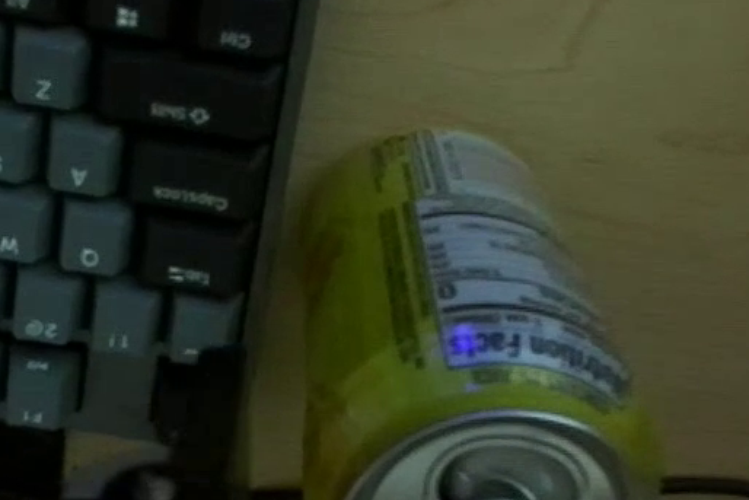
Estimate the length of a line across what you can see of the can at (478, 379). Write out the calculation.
True size ≈ 6.1 cm
Opposite edges: (306, 383), (629, 377)
Size in the image = √((629 - 306)² + (383 - 377)²) = 323 px
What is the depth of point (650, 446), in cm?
19.4
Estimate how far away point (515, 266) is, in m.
0.214
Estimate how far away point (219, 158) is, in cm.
25.6
